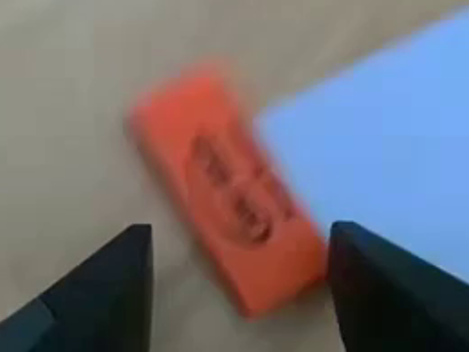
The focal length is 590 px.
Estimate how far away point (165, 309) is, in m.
0.11
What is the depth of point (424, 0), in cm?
14.4
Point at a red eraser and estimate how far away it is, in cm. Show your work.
Position in the image: (217, 208)
Edges: (165, 83), (294, 299)
Size in pixels = √((294 − 165)² + (299 − 83)²) = 252 px
Physical size ≈ 5.1 cm
Distance = focal length × physical size ÷ size in pixels = 590 × 5.1 ÷ 252 = 11.9 cm
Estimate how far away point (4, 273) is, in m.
0.11
